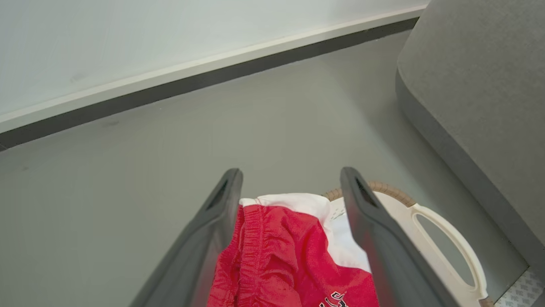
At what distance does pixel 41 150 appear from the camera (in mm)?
466

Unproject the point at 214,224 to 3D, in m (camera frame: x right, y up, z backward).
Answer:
(-0.018, -0.023, -0.079)

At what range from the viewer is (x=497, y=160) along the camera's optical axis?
0.329 m

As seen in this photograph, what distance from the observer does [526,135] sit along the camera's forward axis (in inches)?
11.16

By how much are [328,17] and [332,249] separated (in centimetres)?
49.0

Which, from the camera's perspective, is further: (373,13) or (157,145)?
(373,13)

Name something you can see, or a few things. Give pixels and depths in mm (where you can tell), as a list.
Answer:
- dark baseboard (190,81): 525 mm
- pale perforated strip (520,295): 370 mm
- seat (505,89): 289 mm
- clothing (275,265): 235 mm
- basket (466,260)

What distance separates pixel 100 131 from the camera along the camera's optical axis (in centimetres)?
49.1

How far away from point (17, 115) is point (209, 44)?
1.160ft

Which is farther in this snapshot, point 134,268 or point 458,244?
point 134,268

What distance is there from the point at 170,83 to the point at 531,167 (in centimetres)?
61.0

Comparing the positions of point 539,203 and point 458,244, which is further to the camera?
point 539,203

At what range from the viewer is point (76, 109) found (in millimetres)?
456

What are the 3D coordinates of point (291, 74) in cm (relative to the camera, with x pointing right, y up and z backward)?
(4.6, 19.0, -58.7)

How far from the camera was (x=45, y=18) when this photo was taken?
0.337 metres

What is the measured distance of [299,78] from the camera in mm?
582

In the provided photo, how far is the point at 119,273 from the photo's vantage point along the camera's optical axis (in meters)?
0.373

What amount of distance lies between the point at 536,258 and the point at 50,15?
797 mm
